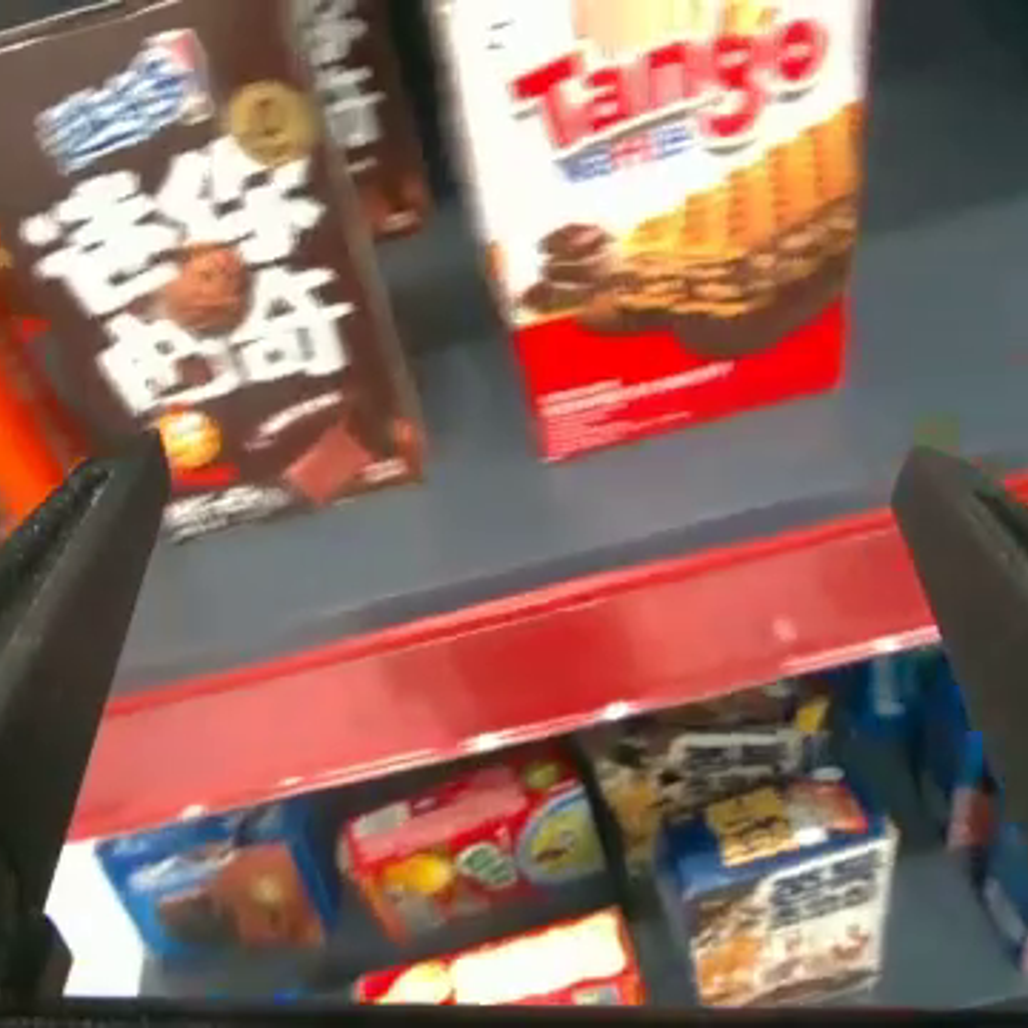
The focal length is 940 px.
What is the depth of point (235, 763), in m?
0.267
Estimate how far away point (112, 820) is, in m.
0.273
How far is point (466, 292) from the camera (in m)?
0.389
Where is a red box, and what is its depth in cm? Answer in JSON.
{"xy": [486, 840], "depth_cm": 58.0}
